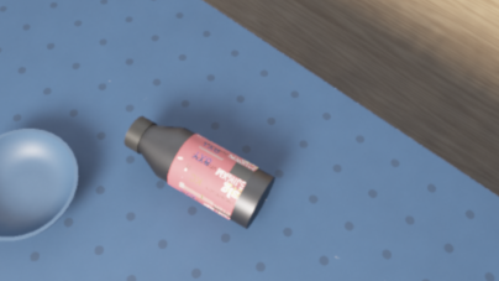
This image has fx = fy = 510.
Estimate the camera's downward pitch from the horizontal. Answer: 65 degrees
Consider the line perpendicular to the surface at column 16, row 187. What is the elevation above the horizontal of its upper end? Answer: 90 degrees
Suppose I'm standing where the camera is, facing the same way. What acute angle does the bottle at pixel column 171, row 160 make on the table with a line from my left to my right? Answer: 30 degrees
